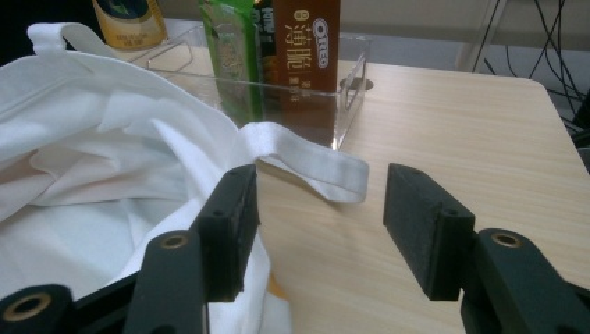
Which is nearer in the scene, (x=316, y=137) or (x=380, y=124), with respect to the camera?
(x=316, y=137)

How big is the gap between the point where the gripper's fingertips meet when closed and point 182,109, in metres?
0.126

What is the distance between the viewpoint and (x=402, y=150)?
324 millimetres

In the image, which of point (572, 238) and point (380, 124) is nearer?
point (572, 238)

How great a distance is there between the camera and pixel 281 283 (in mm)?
219

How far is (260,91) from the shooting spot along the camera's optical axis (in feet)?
0.961

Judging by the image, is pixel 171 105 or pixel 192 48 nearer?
pixel 171 105

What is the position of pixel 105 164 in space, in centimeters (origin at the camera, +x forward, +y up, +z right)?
(28.1, 0.2, -17.7)

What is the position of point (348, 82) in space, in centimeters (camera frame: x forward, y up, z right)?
(29.2, 8.2, 5.2)

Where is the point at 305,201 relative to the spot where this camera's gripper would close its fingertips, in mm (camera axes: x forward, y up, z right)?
(165, -24, 1)

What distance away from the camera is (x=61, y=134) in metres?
0.253

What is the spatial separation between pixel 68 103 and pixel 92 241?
11.7 cm

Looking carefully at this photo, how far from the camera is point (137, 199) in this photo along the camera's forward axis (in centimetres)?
27.8

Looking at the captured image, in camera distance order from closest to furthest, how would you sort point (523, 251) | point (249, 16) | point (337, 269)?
1. point (523, 251)
2. point (337, 269)
3. point (249, 16)

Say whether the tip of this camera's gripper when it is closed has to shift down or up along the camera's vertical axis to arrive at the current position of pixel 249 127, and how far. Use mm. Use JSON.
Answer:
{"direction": "up", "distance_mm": 27}

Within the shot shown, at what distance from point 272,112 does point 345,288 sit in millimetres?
179

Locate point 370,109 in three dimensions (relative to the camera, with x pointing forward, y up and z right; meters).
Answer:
(0.389, 0.075, 0.098)

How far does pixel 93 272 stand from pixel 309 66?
9.52 inches

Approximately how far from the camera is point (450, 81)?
43.8 cm

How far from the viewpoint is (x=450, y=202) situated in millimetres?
74

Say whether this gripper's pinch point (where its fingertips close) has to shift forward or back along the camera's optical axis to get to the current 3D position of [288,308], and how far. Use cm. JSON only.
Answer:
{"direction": "forward", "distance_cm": 9.0}

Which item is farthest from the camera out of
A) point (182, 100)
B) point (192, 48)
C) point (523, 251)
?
point (192, 48)

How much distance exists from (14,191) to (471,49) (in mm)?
1677

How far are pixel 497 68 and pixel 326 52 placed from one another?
1985 mm

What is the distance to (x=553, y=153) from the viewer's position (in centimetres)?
30.9

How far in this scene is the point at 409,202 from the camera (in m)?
0.085

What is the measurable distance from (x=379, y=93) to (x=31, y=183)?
0.400m
